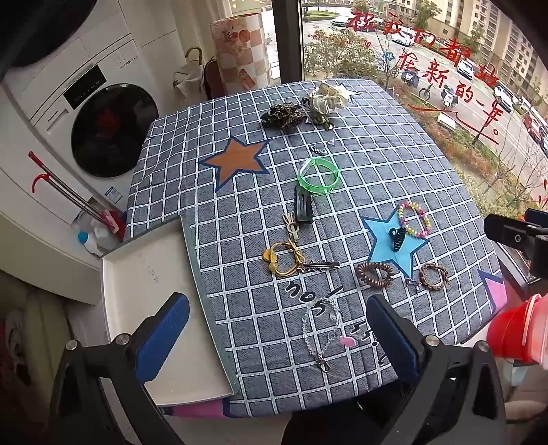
Prompt: Identify whichever of the point at x=427, y=340 and the point at x=275, y=344 lies farther from the camera.
Response: The point at x=275, y=344

Prompt: What's the range from the camera to the point at x=361, y=384?
Response: 23 centimetres

Prompt: Estimate how far from the lens the point at x=133, y=338 is.
Response: 7 centimetres

Prompt: how far the point at x=427, y=340 from the point at x=203, y=147
Response: 52 centimetres

Prompt: In this picture, how far from the camera is the point at x=423, y=302?
Response: 27 centimetres

Prompt: How much more remote from the camera is the point at x=203, y=147 than the point at x=447, y=197?
Response: 11 centimetres

